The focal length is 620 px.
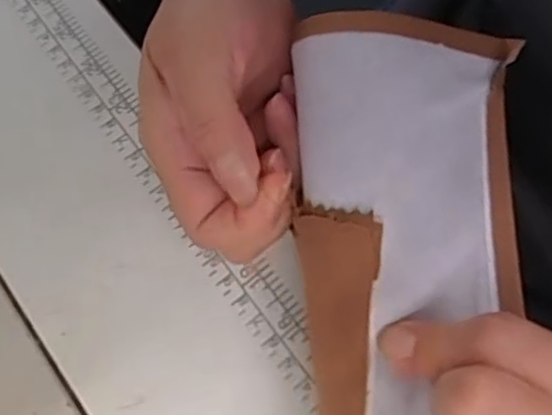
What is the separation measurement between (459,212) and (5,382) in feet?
0.62

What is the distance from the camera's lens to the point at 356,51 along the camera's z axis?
0.755 ft

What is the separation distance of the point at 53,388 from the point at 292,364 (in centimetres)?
9.7

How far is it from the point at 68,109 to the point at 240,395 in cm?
14.8

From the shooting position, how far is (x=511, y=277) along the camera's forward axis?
0.24m

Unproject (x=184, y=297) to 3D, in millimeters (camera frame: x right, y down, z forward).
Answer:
(-39, 37, 272)

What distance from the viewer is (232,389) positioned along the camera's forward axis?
0.871 ft

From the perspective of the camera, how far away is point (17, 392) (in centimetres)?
25.7

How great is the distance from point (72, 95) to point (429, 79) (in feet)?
0.54

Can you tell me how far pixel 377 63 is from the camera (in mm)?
228

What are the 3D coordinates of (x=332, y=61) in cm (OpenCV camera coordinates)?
(2.1, -5.6, 23.5)

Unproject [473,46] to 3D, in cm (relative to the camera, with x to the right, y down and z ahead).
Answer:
(7.6, -6.3, 24.6)

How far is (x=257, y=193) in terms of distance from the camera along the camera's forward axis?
0.735 ft

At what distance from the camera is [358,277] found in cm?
23.0

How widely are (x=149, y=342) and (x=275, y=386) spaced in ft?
0.18

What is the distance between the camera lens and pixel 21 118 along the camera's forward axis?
0.940ft

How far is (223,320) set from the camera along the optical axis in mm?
272
